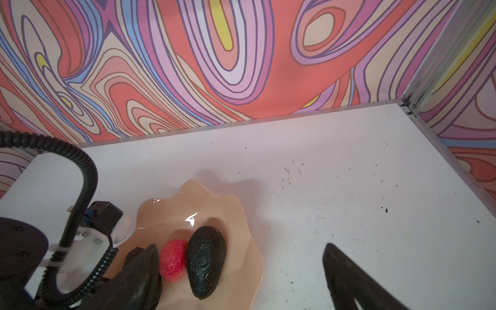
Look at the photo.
Question: Counting pixel columns from the left edge, does the red fruit seen at (x=173, y=254) come after the middle column?
Answer: no

Question: Suppose the red fruit seen at (x=173, y=254) gets bumped leftward in the photo. Does that move it toward the centre?
Answer: no

